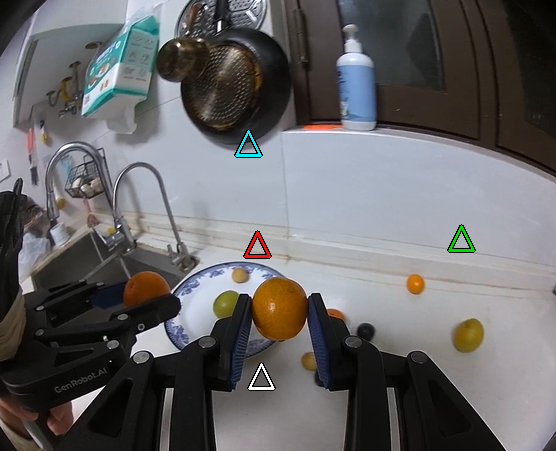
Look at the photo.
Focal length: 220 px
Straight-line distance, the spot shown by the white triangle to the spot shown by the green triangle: 39.4 cm.
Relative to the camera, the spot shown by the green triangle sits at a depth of 30.3 cm.
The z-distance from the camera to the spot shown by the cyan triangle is 38.6 cm.
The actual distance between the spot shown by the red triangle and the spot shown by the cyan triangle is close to 20.8 cm.
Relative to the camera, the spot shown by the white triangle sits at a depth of 23.0 cm.
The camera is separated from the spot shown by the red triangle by 47.2 cm.
